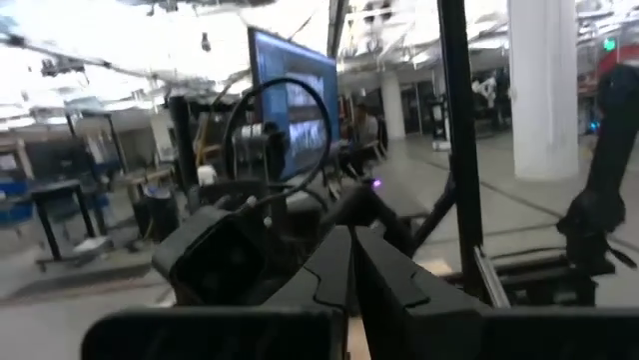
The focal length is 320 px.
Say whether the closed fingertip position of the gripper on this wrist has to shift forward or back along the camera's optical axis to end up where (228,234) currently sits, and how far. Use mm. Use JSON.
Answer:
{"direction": "forward", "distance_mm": 70}

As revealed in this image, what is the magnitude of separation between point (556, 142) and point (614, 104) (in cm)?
397.1

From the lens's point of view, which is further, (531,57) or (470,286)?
(531,57)

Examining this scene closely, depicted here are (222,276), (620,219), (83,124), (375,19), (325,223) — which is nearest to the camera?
(222,276)

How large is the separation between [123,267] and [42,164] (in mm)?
1507

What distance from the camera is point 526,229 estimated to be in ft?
9.309

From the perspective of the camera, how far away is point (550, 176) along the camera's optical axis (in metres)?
3.845

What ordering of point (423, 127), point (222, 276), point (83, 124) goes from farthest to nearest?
point (423, 127), point (83, 124), point (222, 276)

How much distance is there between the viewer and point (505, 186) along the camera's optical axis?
4097 mm

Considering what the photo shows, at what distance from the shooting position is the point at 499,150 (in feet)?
17.077

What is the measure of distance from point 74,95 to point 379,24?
4266mm

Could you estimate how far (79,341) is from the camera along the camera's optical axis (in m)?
2.316

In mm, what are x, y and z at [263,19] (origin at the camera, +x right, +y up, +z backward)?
(-724, 1993, -3926)

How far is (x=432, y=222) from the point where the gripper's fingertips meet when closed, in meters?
0.553

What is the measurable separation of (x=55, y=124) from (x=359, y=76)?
414.6 centimetres

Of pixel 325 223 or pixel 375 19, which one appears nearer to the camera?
pixel 325 223

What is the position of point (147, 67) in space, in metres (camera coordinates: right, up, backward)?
(-2.327, 1.534, -4.264)

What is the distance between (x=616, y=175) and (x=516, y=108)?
3.934 m

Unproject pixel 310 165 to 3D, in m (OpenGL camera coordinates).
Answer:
(-0.044, 0.062, -1.151)

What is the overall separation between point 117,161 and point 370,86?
377.7 centimetres

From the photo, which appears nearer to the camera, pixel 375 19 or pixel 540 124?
pixel 540 124

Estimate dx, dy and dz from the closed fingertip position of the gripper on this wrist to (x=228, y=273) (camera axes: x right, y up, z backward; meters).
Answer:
(-0.063, -0.031, -0.071)

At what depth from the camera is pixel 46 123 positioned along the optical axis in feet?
13.061

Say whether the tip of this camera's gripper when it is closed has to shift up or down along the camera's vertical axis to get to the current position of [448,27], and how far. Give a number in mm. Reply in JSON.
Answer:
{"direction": "up", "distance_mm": 280}

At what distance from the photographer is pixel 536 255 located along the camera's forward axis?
72.8 centimetres

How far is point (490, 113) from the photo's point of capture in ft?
16.095

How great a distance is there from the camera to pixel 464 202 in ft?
1.986
